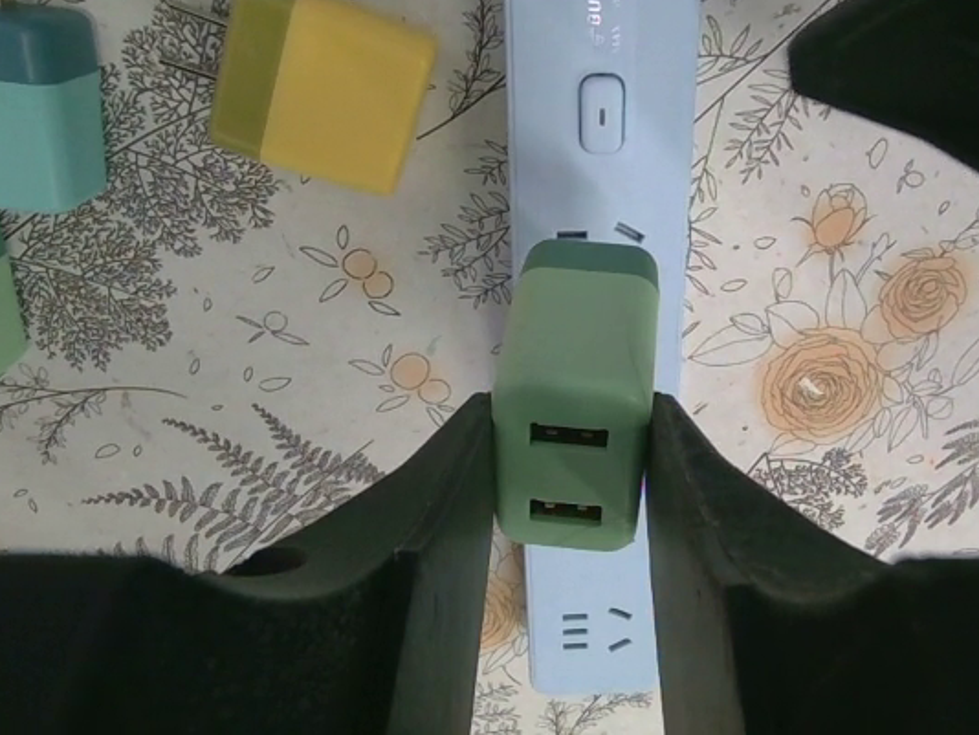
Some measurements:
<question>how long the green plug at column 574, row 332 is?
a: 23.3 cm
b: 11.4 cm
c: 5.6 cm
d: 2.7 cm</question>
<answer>c</answer>
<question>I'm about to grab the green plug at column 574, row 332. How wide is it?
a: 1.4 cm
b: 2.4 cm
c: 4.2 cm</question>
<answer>b</answer>
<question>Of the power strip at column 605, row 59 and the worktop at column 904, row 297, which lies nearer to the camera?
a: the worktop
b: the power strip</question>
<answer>b</answer>
